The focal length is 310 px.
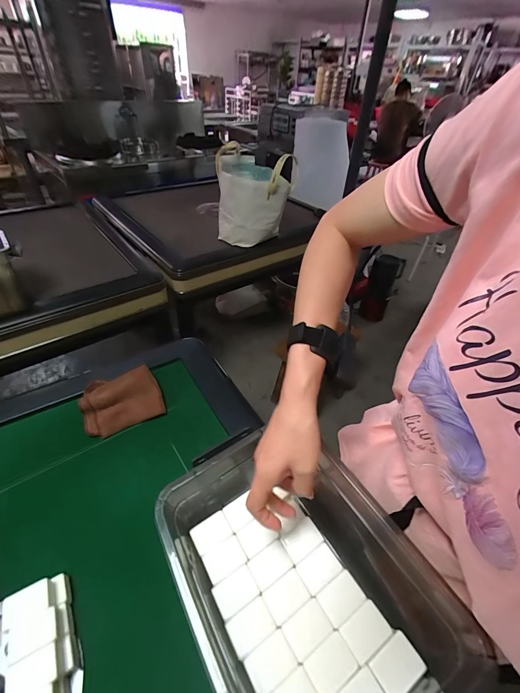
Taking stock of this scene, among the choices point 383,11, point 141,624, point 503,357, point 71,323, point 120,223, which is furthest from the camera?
point 383,11

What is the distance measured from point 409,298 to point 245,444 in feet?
7.125

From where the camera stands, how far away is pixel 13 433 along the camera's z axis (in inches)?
25.17

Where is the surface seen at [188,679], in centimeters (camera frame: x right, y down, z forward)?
(-9.5, 43.8, 40.7)

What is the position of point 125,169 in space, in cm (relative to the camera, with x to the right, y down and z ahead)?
(-89.9, -118.3, 206.6)

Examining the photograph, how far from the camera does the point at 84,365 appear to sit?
1747mm

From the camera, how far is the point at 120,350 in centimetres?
181.1

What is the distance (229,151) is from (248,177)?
0.118 m

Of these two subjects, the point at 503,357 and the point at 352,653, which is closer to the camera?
the point at 503,357

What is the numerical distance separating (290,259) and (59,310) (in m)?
0.939

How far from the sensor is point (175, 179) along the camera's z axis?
7.106 feet

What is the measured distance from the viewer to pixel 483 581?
21.9 cm

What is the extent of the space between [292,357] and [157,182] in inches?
95.79

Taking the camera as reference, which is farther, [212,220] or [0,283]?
[212,220]

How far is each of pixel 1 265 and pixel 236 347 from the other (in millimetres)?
1375

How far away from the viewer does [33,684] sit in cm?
33.8

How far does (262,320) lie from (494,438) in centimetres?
201.0

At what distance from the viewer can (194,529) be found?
412mm

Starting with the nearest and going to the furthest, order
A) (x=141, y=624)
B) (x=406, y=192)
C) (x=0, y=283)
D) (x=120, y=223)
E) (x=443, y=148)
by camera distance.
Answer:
(x=443, y=148) < (x=406, y=192) < (x=141, y=624) < (x=0, y=283) < (x=120, y=223)

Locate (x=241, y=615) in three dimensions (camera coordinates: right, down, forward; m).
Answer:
(-0.021, 0.306, 0.353)

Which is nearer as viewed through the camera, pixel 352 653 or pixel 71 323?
pixel 352 653

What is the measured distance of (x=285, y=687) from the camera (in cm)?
31.2

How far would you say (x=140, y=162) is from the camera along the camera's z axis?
214.3 cm
